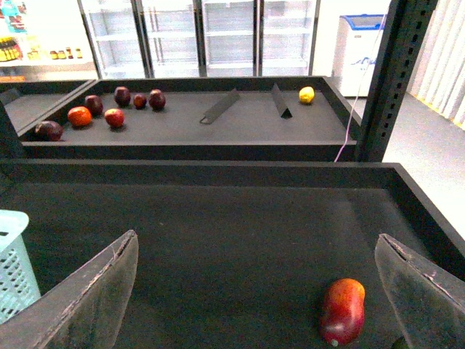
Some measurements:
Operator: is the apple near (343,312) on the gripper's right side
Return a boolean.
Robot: true
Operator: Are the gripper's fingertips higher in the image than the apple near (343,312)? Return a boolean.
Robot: true
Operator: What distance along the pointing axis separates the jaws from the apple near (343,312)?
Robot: about 207 millimeters
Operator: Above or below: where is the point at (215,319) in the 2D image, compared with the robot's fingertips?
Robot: below
